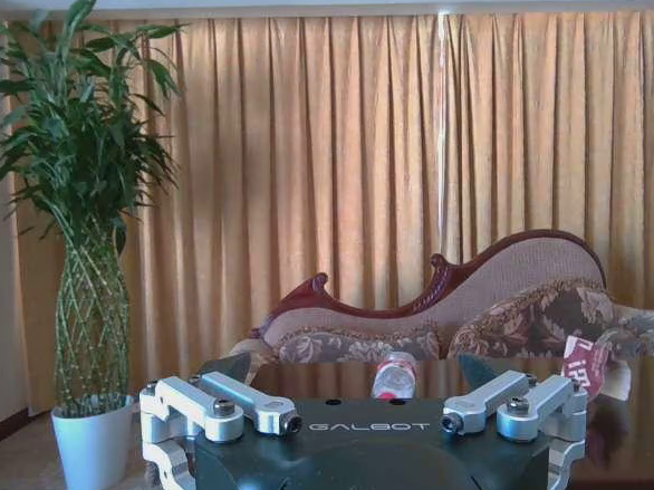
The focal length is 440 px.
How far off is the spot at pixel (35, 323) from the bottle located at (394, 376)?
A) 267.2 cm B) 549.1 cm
A
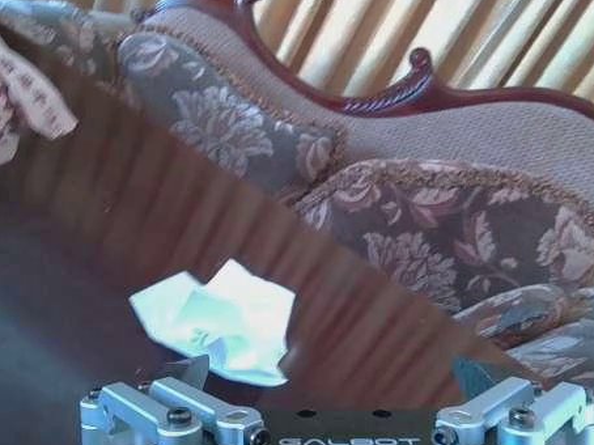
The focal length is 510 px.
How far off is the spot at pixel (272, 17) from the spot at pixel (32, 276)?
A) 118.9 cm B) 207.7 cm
B
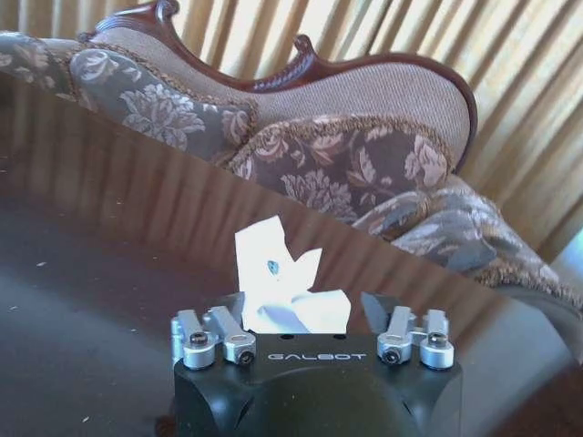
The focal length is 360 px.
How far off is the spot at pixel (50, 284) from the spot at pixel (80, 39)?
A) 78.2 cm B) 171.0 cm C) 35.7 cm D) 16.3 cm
B
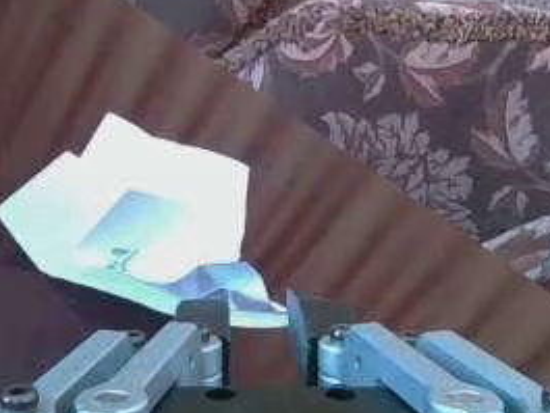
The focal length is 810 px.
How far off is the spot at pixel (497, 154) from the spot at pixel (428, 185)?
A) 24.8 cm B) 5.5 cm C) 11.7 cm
C
